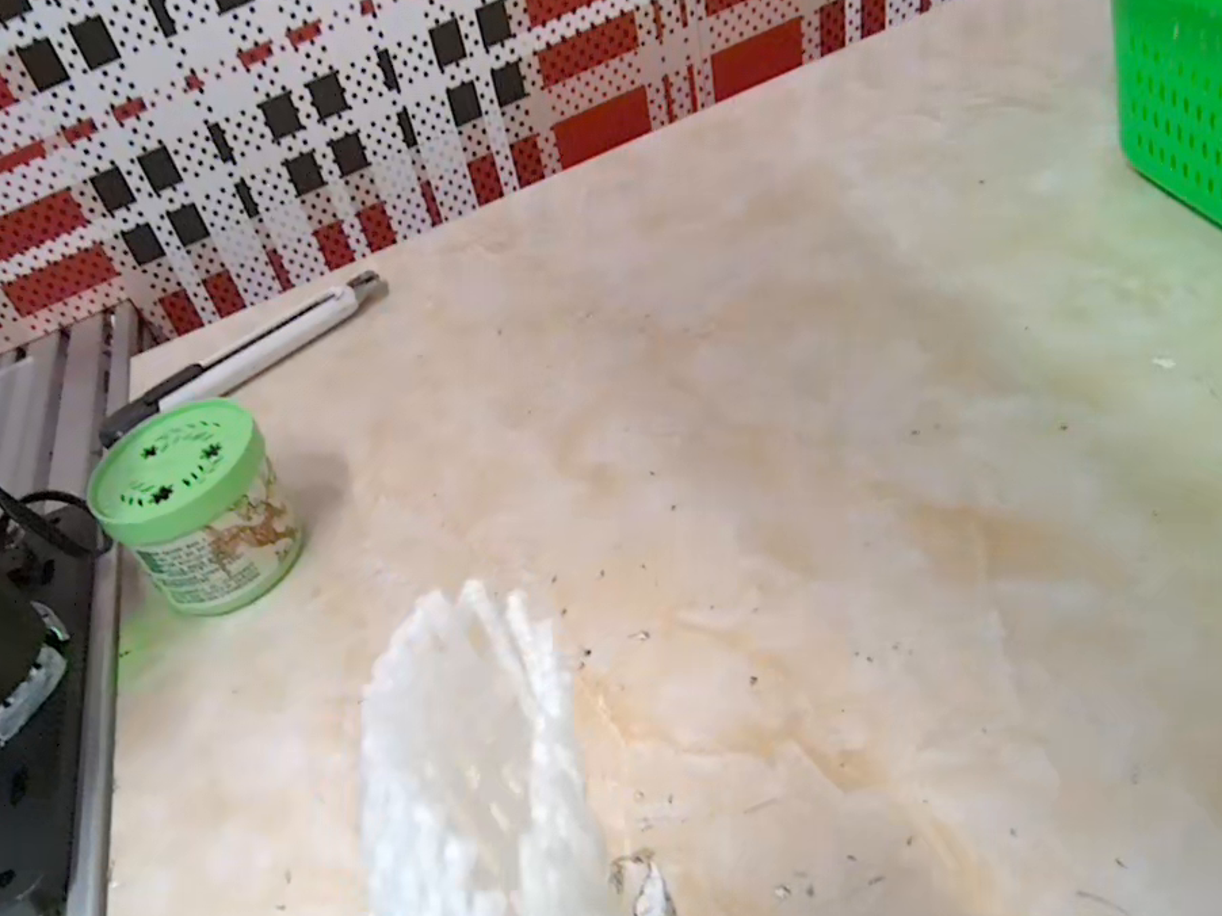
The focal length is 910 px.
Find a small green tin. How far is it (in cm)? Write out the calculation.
Location: (187, 499)
Edge pixels: (146, 421), (255, 598)
Size in pixels = sqrt((255 - 146)^2 + (598 - 421)^2) = 208 px
Physical size: about 8.1 cm
Depth = focal length * physical size / size in pixels = 910 * 8.1 / 208 = 35.4 cm
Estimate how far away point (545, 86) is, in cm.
58.8
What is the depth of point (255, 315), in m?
0.525
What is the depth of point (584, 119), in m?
0.607
